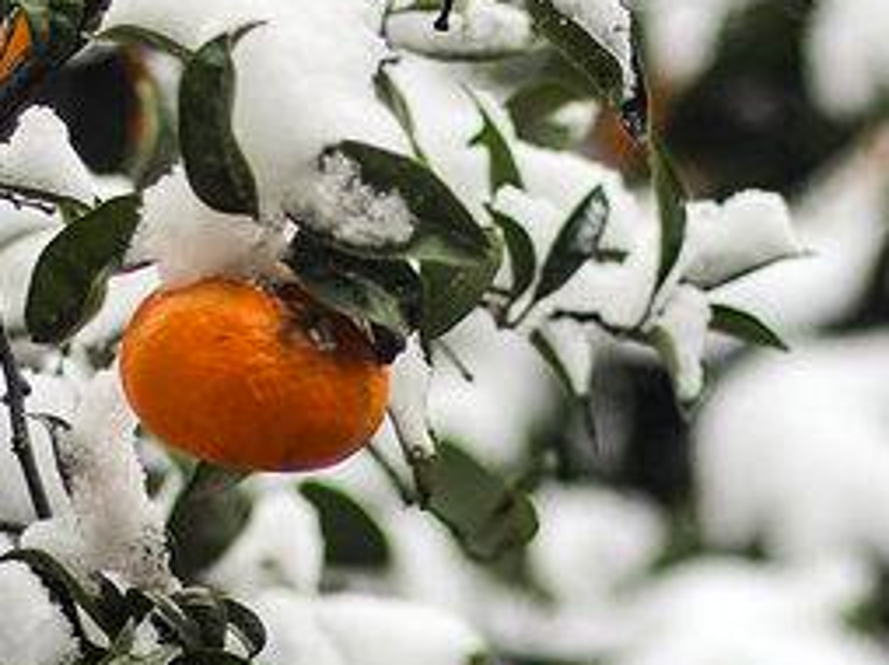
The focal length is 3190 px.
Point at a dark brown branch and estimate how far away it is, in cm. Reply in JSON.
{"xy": [5, 355], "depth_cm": 79.1}
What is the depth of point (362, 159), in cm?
70.9
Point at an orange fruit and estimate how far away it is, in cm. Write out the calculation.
Pixel: (253, 376)
Opposite edges: (120, 348), (386, 407)
Size in pixels = sqrt((386 - 120)^2 + (407 - 348)^2) = 272 px
Actual size ≈ 6.3 cm
Depth = focal length * actual size / size in pixels = 3190 * 6.3 / 272 = 73.9 cm
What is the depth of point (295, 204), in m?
0.708
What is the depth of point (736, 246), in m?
0.962
